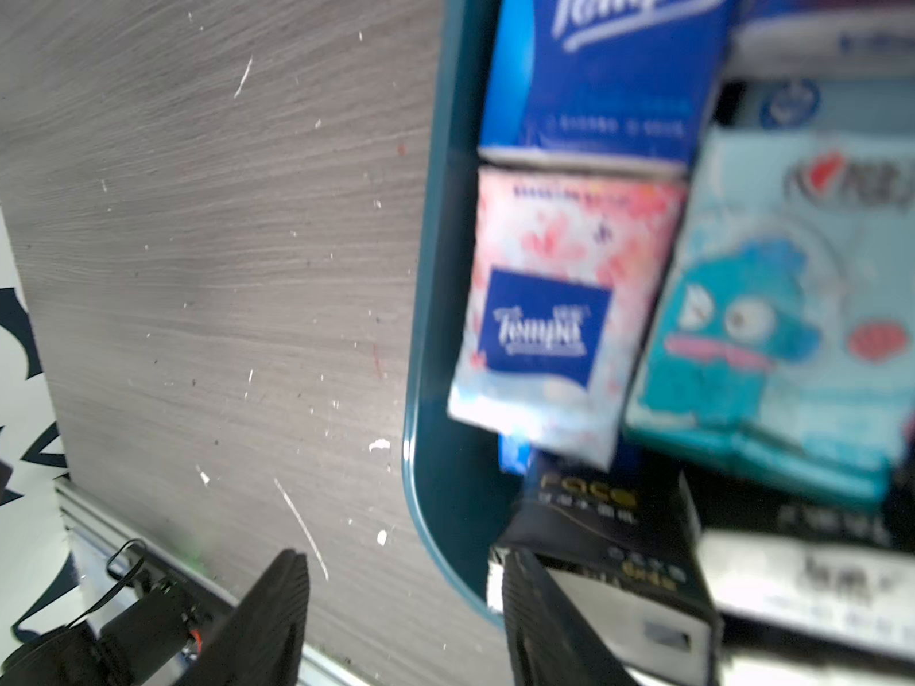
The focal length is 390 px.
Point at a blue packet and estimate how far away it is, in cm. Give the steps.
Location: (596, 78)
Endpoints: (492, 69), (716, 89)
Size in pixels = √((716 - 492)² + (89 - 69)²) = 225 px
Real size ≈ 5.1 cm
Depth = focal length · real size / size in pixels = 390 · 5.1 / 225 = 8.8 cm
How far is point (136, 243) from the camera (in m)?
0.326
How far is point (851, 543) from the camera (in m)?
0.084
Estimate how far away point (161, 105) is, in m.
0.270
